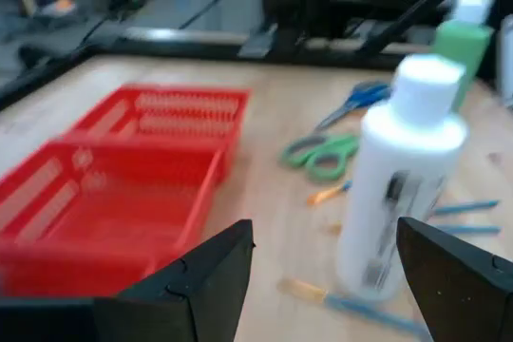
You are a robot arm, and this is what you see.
jaws-to-white paint bottle at pixel (398, 180) translation	right 4.1 cm, up 0.1 cm, forward 4.4 cm
